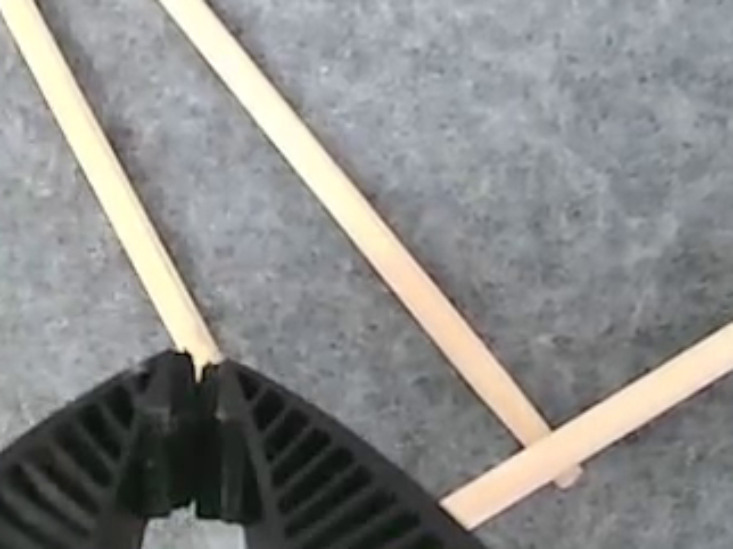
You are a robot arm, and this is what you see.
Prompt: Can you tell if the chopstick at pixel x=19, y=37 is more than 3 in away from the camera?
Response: Yes

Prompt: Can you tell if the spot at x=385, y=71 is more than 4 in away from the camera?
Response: Yes

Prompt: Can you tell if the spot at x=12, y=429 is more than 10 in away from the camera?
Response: No

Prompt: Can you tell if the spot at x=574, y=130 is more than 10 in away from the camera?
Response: No

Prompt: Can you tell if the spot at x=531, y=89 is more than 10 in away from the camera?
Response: No

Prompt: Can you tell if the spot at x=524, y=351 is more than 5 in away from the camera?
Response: Yes

